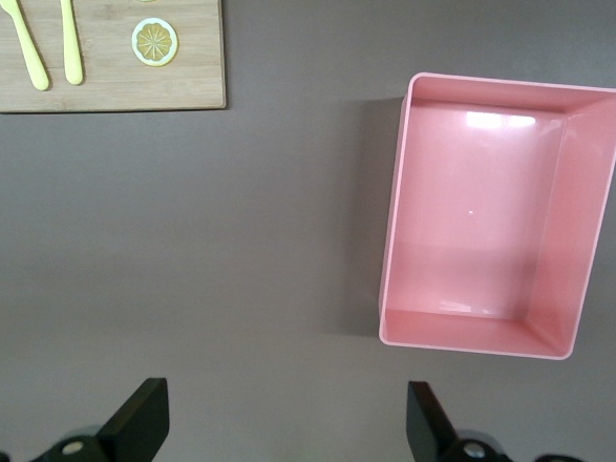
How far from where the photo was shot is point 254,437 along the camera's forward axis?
2.118 feet

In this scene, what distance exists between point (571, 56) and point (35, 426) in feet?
3.195

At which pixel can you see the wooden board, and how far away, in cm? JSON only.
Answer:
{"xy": [106, 87], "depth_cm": 55.1}

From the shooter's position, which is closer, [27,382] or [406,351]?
[406,351]

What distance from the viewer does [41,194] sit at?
0.595m

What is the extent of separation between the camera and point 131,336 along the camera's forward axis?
0.627 metres

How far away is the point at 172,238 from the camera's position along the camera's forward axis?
59.6cm

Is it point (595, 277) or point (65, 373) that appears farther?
point (65, 373)

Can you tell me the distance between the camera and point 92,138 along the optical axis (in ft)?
1.890

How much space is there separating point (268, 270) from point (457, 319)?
282 mm

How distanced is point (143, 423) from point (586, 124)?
1.890ft

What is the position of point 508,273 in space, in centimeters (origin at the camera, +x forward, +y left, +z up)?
(57.3, -28.9, -6.1)

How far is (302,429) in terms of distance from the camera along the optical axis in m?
0.638

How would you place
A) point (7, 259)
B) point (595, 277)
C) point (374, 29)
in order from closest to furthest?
point (374, 29)
point (595, 277)
point (7, 259)

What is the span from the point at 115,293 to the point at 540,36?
691 mm

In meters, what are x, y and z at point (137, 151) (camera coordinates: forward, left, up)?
(0.576, 0.238, 0.111)

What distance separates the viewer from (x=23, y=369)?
0.648 m

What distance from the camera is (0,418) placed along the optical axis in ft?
2.187

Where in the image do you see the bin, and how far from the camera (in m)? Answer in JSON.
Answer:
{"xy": [484, 339], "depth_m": 0.518}
